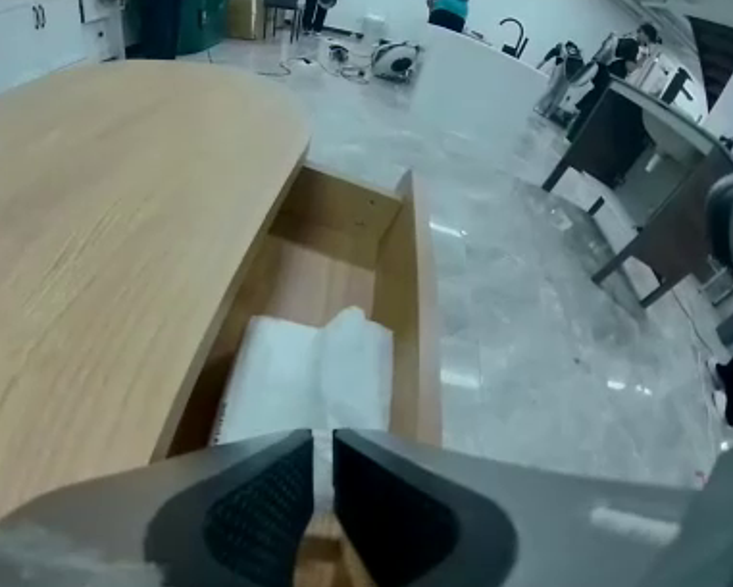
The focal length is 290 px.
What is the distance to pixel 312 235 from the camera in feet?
0.936

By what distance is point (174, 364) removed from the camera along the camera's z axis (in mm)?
91

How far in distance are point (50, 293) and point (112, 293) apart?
32mm

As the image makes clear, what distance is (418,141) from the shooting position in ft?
4.792

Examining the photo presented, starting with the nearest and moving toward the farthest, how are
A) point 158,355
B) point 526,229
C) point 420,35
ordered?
point 158,355 → point 526,229 → point 420,35

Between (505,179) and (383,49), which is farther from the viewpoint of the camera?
(383,49)

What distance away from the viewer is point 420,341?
170 mm

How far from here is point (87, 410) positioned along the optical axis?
0.070 m

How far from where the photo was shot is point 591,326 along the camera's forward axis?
3.169 ft

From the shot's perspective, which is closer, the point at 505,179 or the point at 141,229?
the point at 141,229

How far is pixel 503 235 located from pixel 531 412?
69.9cm

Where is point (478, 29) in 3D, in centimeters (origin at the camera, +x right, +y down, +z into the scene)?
(188.7, -403.9, 349.2)

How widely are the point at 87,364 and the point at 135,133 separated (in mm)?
184

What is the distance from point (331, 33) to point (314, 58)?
2.598 meters

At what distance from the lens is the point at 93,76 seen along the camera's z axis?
0.210 m

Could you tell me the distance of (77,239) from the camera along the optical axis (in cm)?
10.1

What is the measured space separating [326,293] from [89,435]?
205 mm

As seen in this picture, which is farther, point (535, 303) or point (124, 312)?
point (535, 303)

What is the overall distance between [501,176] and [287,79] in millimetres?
1501

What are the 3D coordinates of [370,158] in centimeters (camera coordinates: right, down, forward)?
(2.7, -58.2, 118.9)

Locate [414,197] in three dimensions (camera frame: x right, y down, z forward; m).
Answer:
(0.046, -0.088, 0.260)

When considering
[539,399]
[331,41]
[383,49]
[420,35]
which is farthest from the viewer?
[420,35]

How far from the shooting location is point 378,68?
82.91 inches
